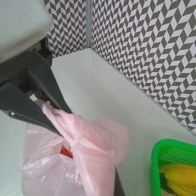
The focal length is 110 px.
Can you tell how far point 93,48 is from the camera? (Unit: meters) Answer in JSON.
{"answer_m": 0.776}
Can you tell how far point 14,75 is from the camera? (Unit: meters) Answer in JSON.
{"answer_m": 0.097}
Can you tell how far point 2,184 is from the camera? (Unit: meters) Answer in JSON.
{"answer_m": 0.287}
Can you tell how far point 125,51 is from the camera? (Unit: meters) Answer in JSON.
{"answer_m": 0.576}
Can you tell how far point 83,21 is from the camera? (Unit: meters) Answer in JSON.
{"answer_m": 0.691}
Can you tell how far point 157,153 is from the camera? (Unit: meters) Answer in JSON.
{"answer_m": 0.276}
